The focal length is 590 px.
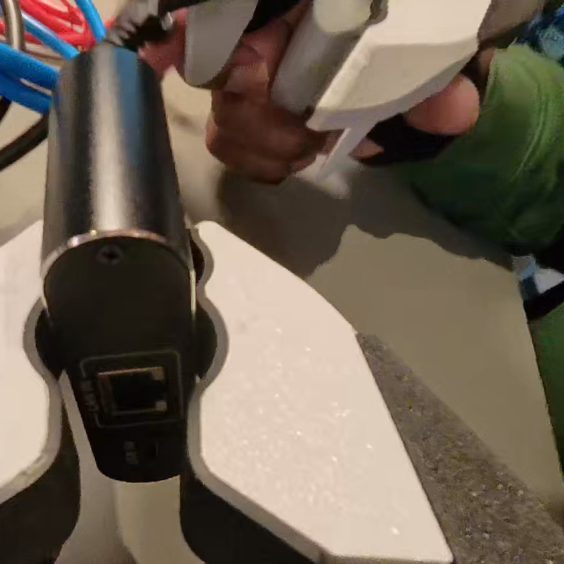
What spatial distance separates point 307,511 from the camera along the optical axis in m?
0.070

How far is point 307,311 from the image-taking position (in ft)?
0.338

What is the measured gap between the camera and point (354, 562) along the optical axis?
0.067 m

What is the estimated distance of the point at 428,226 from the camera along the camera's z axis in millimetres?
387

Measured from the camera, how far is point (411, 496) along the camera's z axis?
0.248ft

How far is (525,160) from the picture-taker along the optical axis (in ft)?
1.184

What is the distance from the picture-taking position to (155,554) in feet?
0.546

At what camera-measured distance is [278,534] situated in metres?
0.067

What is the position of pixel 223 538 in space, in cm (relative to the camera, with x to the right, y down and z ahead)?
(-0.8, 3.1, 7.2)

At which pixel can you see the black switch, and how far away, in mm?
(113, 183), 79 mm
